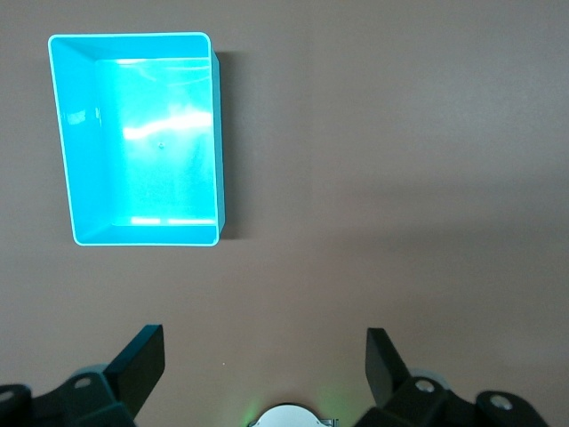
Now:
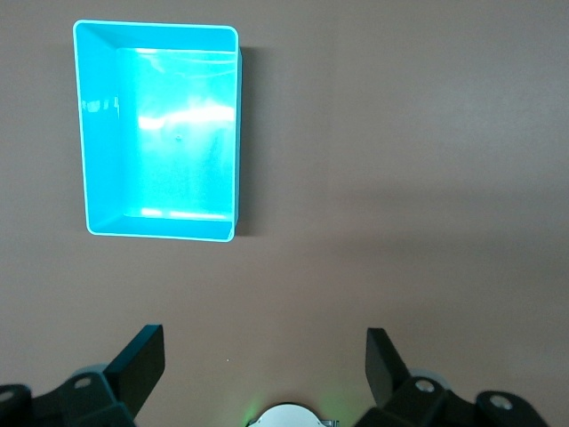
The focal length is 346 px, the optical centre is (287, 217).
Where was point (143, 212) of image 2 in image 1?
[131, 220]
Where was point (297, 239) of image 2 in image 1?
[285, 240]
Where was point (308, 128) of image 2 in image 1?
[288, 129]
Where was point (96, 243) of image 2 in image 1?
[85, 254]
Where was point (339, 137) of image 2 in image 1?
[320, 136]
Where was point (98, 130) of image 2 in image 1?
[80, 142]
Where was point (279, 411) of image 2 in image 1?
[278, 412]
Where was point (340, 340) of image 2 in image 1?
[335, 338]
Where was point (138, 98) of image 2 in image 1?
[119, 108]
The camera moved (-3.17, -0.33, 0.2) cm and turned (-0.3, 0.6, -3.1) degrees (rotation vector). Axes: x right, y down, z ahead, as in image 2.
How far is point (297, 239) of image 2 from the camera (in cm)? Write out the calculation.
Same point in image 1: (285, 240)
Lens distortion: small
Without the rotation = (285, 240) rotated by (0.3, -0.6, 3.1) degrees = (280, 238)
Parallax in x = 280 - 297 = -17 px
Pixels from centre = 280 - 287 = -7 px
Depth = (focal length × move right - pixels from centre × move ahead) / parallax = (346 × (-3.17) - (-7) × 0.2) / (-17) = (-1096.82 - (-1.4)) / (-17) = -1095.42 / (-17) = 64.4 cm
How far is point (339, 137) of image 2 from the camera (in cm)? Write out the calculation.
Same point in image 1: (320, 136)
Lens distortion: small
Without the rotation = (320, 136) rotated by (0.3, -0.6, 3.1) degrees = (321, 136)
Parallax in x = 321 - 339 = -18 px
Pixels from centre = 321 - 287 = 34 px
Depth = (focal length × move right - pixels from centre × move ahead) / parallax = (346 × (-3.17) - 34 × 0.2) / (-18) = (-1096.82 - 6.8) / (-18) = -1103.62 / (-18) = 61.3 cm
